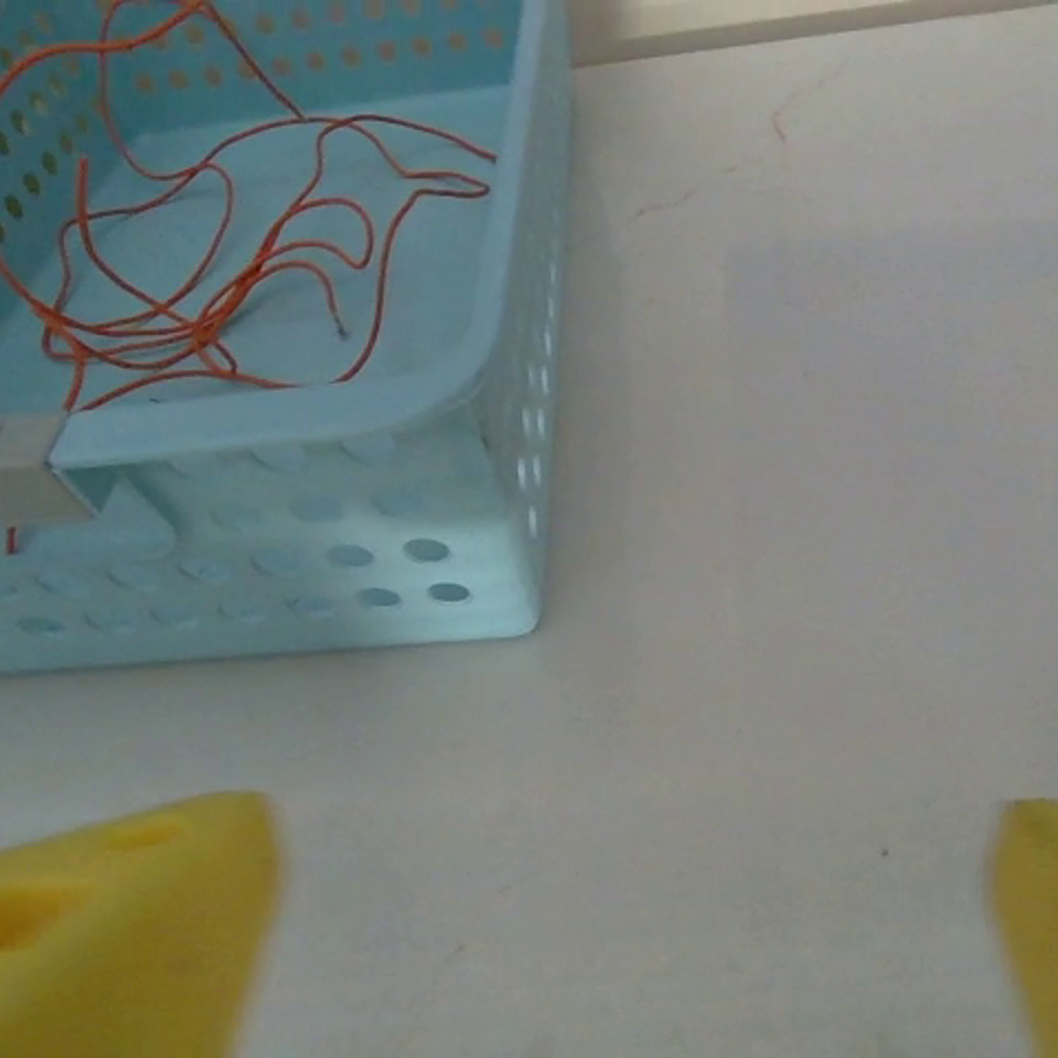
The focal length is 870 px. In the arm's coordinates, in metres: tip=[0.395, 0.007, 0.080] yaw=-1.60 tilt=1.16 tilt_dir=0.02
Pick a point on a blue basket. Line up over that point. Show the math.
Blue basket: pixel (318, 552)
Going straight down, the gripper lands at: (676, 981)
Offset right in the image ~ -0.059 m
Offset up in the image ~ 0.060 m
Image right, in the arm's axes = (cos(yaw), sin(yaw)) = (cos(-1.60), sin(-1.60)) = (-0.029, -1.000)
Image up, in the arm's axes = (-sin(yaw), cos(yaw)) = (1.000, -0.029)
Move = offset right * image right + offset up * image up = -0.059 * (-0.029, -1.000) + 0.060 * (1.000, -0.029) = (0.062, 0.057) m
Goal = tip + move = (0.395, 0.007) + (0.062, 0.057) = (0.457, 0.064) m
Length of the move = sqrt(0.062**2 + 0.057**2) = 0.084 m
Already lined up (within 0.02 m)? 0.084 >= 0.02, so no
